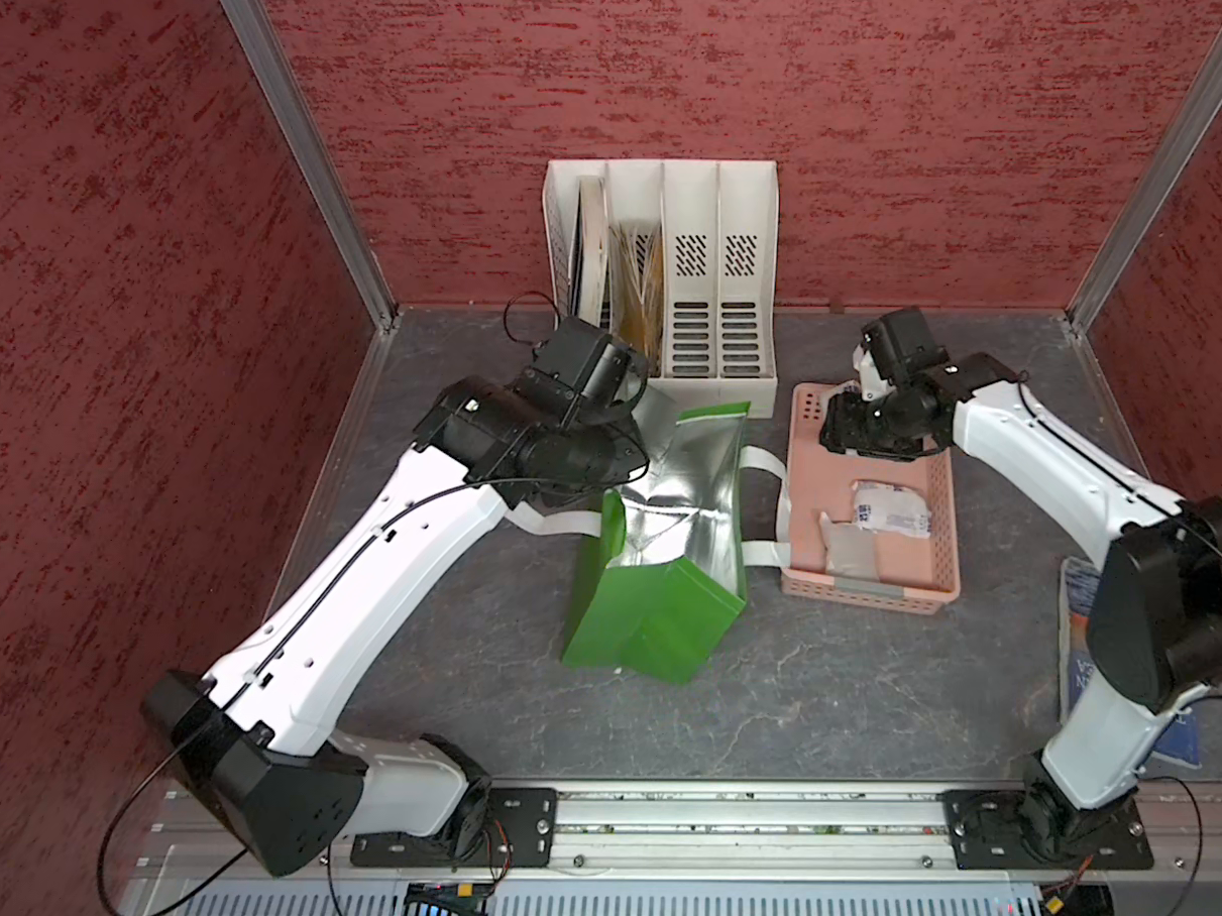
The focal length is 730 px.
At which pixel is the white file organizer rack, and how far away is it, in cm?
(663, 266), 104.5 cm
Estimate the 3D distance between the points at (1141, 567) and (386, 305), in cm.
115.3
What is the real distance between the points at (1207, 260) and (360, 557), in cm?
106.6
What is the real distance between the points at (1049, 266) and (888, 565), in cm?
59.6
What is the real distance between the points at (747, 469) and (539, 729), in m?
0.377
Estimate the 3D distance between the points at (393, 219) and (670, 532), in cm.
64.8
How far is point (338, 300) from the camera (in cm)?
113.4
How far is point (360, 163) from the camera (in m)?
1.051
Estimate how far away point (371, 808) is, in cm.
53.1
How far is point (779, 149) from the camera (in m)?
1.031
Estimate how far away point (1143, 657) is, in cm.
48.2
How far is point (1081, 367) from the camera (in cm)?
120.2
